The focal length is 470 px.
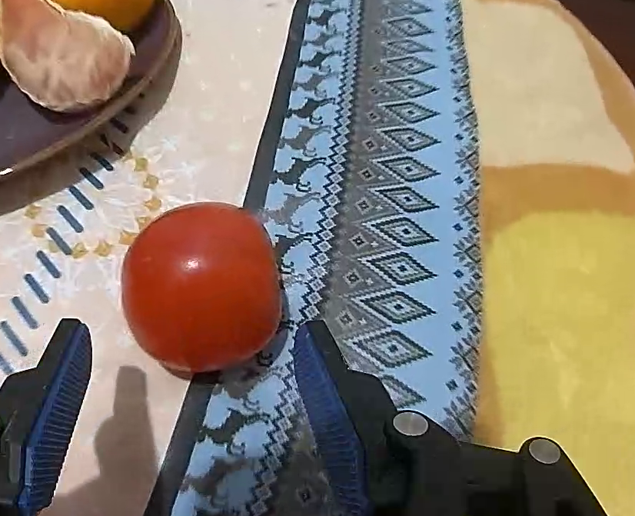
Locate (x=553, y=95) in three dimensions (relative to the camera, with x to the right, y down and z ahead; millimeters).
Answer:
(123, -75, 209)

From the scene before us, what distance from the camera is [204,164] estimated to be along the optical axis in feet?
0.58

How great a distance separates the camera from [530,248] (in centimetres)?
16.9

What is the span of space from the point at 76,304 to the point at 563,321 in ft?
0.56

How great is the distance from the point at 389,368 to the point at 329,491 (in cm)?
4.1

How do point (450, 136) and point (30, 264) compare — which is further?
point (450, 136)

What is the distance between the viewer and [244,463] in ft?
0.42

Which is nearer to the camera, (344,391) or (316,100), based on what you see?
(344,391)

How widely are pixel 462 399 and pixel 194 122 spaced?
5.75 inches

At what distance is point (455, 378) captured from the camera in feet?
0.47

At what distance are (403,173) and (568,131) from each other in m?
0.10

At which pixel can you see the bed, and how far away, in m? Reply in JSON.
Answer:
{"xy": [358, 78], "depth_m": 0.198}

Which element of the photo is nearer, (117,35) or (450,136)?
(117,35)

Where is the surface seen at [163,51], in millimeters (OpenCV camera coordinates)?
(-64, -90, 184)

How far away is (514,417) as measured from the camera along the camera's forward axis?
0.14 metres

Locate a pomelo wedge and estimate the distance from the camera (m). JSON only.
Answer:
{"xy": [57, 45], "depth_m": 0.157}

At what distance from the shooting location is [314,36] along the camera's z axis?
0.688 ft

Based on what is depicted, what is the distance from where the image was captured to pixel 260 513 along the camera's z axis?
0.393 feet

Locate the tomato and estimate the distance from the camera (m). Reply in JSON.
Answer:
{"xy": [201, 287], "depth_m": 0.116}

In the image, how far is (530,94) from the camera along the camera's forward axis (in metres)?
0.21
